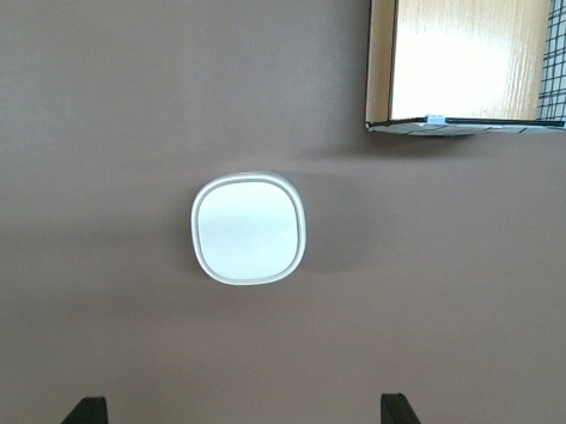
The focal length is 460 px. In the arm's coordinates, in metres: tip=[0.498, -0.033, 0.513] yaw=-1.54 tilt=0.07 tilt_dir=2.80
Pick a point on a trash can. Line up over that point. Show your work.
Trash can: at (249, 229)
Going straight down, the gripper lands at: (279, 212)
Gap right in the picture ≈ -0.036 m
Gap up in the picture ≈ -0.019 m
Picture right, in the arm's axes = (cos(yaw), sin(yaw)) = (cos(-1.54), sin(-1.54)) = (0.031, -1.000)
Picture up, in the arm's axes = (-sin(yaw), cos(yaw)) = (1.000, 0.031)
Move = gap right × picture right + gap up × picture up = -0.036 × (0.031, -1.000) + (-0.019) × (1.000, 0.031) = (-0.020, 0.035) m
New position = tip + move = (0.498, -0.033) + (-0.020, 0.035) = (0.478, 0.002) m
Distance to move = √((-0.020)² + 0.035²) = 0.040 m
Lined up to begin with (within 0.02 m)? 0.040 ≥ 0.02, so no
